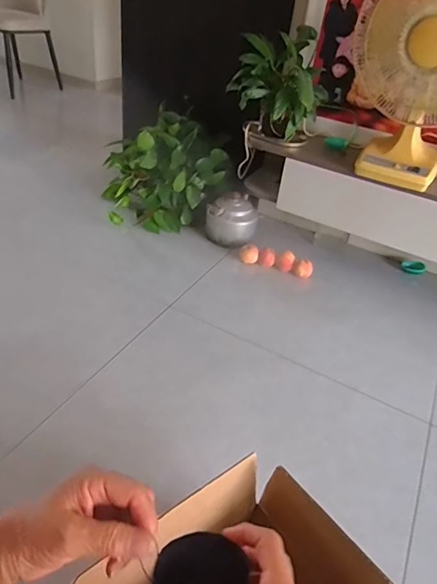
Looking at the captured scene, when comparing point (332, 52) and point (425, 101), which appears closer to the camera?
point (425, 101)

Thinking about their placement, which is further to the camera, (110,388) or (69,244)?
(69,244)

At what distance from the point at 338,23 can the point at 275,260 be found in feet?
2.671

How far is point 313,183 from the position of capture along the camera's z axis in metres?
1.551

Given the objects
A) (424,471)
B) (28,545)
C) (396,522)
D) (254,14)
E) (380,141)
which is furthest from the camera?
(254,14)

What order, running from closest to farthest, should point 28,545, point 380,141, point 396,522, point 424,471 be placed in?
point 28,545, point 396,522, point 424,471, point 380,141

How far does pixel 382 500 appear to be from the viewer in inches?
36.59

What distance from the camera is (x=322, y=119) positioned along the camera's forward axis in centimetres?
161.4

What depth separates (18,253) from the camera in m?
1.457

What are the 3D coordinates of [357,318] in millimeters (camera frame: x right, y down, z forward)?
(454, 87, 1433)

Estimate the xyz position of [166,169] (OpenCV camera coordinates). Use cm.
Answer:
(-20.2, -47.5, 170.2)

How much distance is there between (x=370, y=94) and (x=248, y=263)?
2.311 ft

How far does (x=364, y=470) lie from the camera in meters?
0.982

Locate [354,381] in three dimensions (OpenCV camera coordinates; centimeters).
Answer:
(38.5, 25.4, 124.9)

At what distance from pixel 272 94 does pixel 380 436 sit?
105.0 centimetres

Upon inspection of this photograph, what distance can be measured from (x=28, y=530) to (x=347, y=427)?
886mm

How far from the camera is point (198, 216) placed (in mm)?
1697

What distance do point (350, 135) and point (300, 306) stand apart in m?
0.614

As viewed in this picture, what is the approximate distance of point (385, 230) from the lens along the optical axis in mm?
1669

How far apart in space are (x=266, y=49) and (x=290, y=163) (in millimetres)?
371

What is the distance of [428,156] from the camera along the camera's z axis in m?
1.370

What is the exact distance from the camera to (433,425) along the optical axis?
113.7cm
